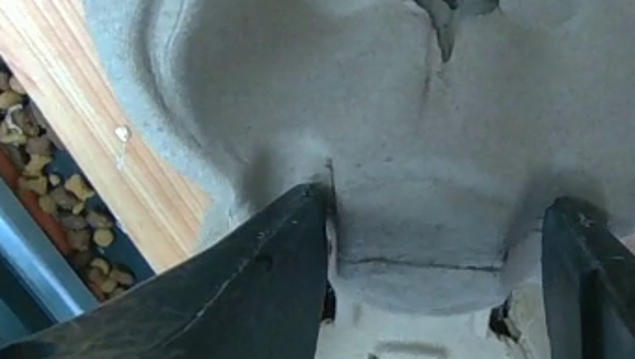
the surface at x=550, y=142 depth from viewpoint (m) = 0.137
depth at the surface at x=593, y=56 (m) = 0.139
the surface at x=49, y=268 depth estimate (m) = 0.290
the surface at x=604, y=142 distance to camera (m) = 0.133
